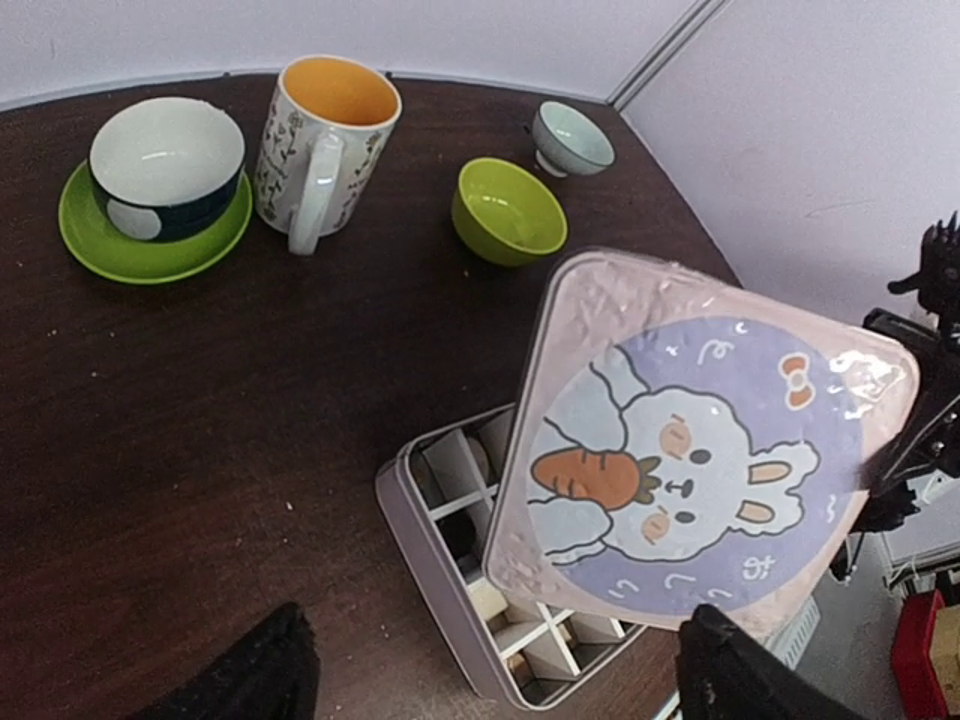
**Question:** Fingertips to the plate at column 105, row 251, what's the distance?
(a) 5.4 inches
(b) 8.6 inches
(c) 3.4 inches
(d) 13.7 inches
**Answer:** (d) 13.7 inches

